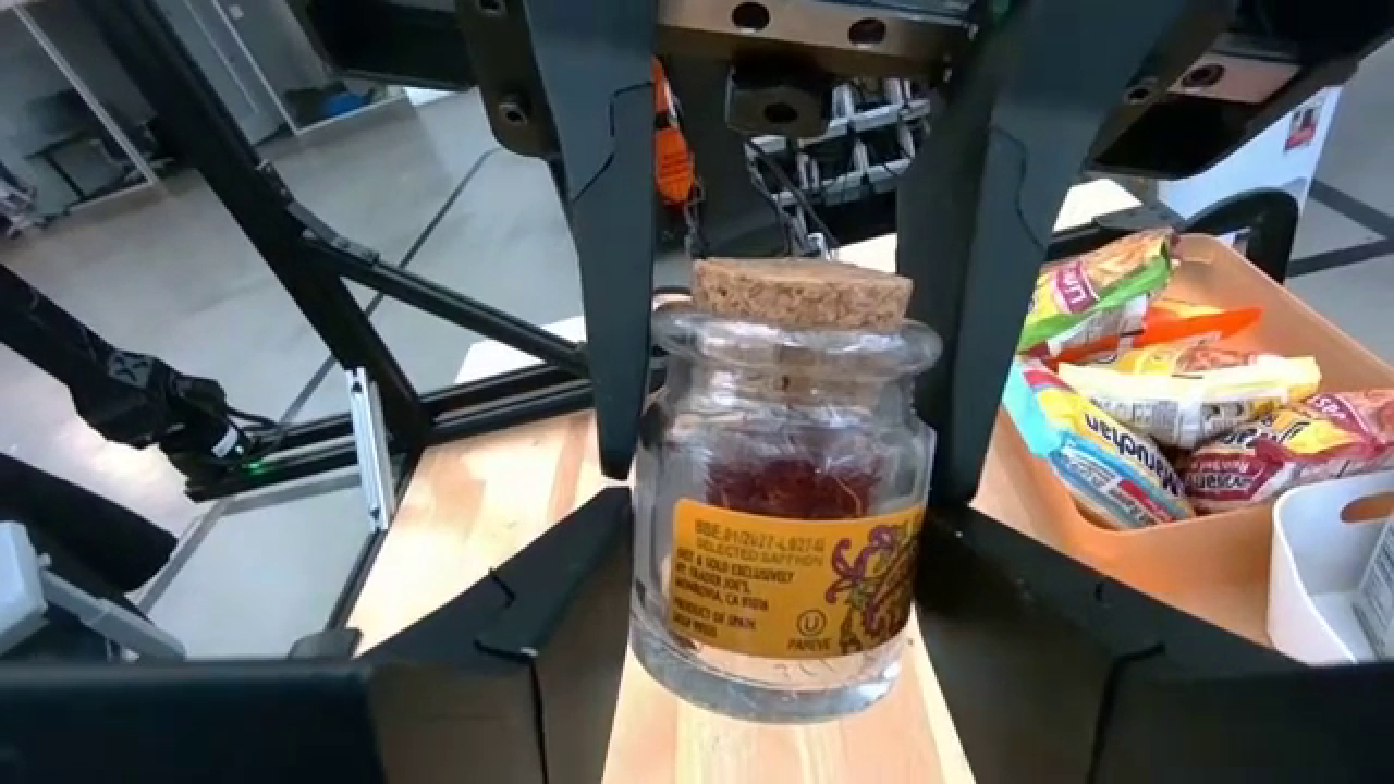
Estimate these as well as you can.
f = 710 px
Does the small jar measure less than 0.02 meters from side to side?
no
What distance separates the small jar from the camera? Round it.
Approximately 0.09 meters.
